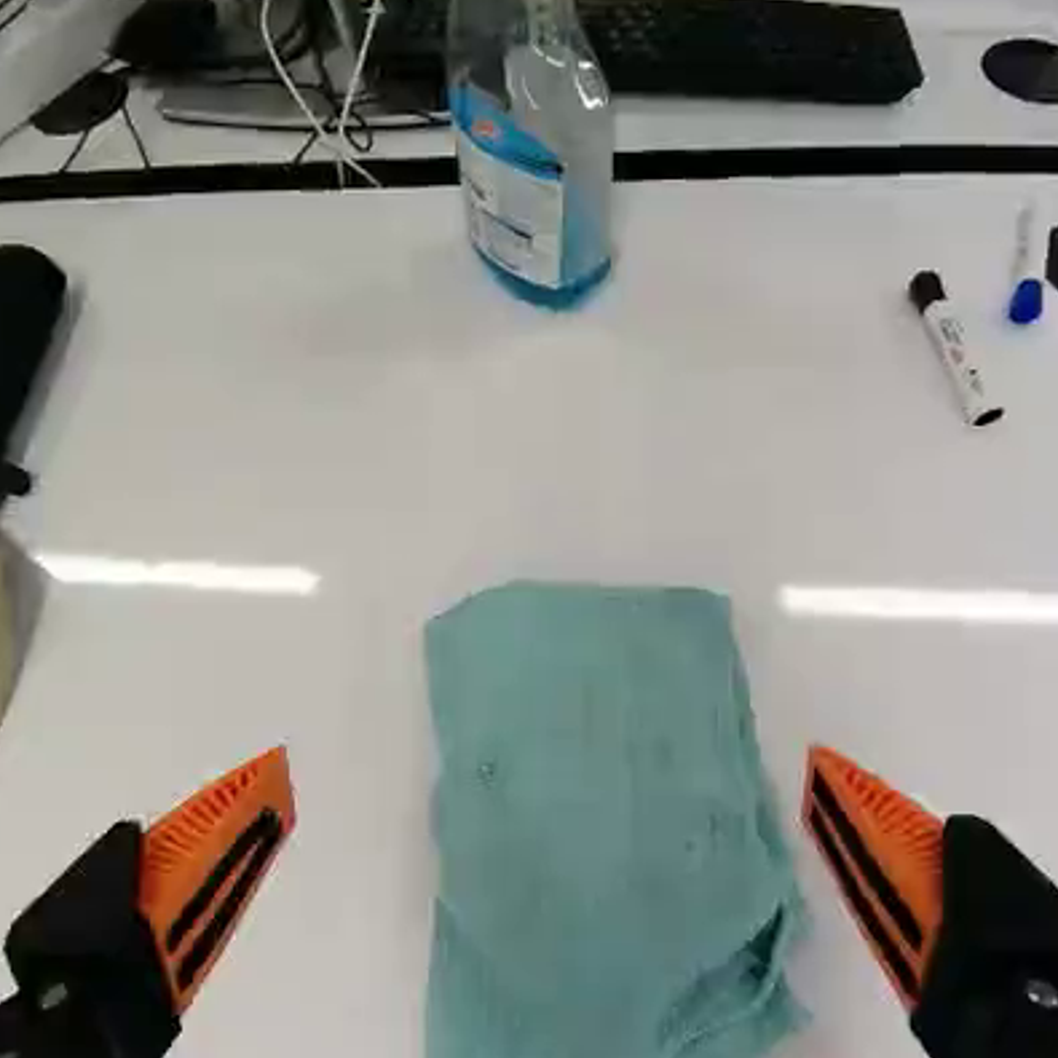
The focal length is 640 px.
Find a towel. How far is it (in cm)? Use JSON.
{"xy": [601, 853], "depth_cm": 28.9}
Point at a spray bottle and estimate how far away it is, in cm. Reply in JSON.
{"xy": [539, 156], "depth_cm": 35.5}
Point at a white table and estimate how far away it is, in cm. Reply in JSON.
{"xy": [304, 411], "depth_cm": 42.6}
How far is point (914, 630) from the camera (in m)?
0.352
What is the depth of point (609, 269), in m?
0.460
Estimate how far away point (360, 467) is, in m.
0.408
